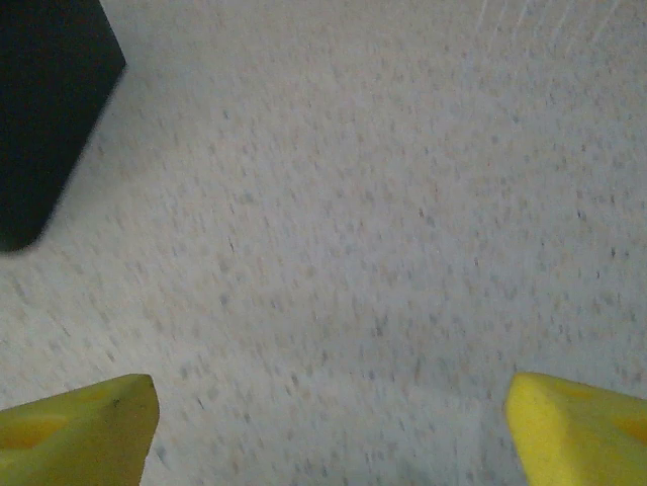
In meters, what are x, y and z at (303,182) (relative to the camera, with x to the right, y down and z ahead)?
(-0.012, -0.037, 0.229)

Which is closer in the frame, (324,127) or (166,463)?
(166,463)

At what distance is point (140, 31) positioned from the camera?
0.31 m

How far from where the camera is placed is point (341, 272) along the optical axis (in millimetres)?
198

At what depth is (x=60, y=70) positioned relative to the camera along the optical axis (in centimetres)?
22.1

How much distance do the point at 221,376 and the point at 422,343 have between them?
89 mm

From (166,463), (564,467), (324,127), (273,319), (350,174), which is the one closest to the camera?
(564,467)

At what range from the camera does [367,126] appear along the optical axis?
0.834ft

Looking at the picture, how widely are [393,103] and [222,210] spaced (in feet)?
0.45

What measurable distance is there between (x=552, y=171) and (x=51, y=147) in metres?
0.29

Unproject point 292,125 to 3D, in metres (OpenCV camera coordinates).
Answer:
(-0.021, -0.078, 0.255)

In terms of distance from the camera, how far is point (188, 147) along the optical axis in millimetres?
244

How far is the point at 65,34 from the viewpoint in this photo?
223 mm

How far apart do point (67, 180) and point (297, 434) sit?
19.3 centimetres

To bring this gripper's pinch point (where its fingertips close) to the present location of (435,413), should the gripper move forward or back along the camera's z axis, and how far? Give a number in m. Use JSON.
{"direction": "forward", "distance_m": 0.070}

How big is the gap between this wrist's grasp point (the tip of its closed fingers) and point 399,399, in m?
0.08

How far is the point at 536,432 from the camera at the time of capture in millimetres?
81

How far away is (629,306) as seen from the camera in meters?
0.19

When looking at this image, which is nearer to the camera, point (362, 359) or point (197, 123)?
point (362, 359)

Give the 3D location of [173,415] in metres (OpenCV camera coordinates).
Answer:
(-0.062, 0.069, 0.162)

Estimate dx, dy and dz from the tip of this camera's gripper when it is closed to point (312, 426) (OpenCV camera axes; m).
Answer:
(-0.006, 0.038, 0.067)

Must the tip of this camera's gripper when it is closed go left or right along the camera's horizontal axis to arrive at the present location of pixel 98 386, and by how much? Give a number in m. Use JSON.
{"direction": "left", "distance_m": 0.050}

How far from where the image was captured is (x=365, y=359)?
0.17 metres

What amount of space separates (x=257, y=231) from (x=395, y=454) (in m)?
0.12

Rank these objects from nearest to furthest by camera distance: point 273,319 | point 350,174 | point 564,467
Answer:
point 564,467 → point 273,319 → point 350,174

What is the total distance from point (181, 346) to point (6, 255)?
0.364 feet

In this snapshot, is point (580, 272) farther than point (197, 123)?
No
